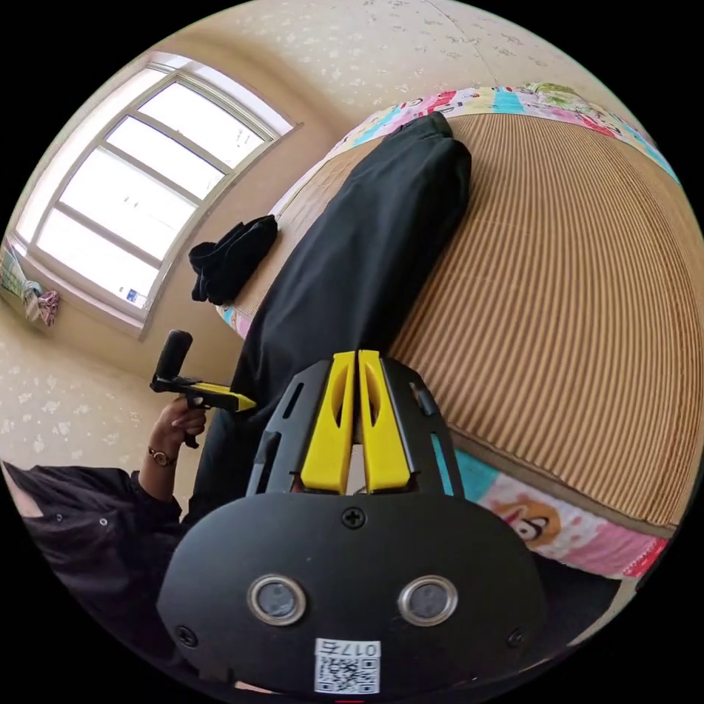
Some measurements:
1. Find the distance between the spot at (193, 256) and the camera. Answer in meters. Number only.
0.444
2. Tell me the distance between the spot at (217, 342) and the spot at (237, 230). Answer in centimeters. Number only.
86.2
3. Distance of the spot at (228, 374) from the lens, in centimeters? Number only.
125.2
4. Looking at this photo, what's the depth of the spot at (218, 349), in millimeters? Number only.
1158
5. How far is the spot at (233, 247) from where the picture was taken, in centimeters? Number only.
47.3
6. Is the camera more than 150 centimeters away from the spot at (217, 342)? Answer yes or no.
No.
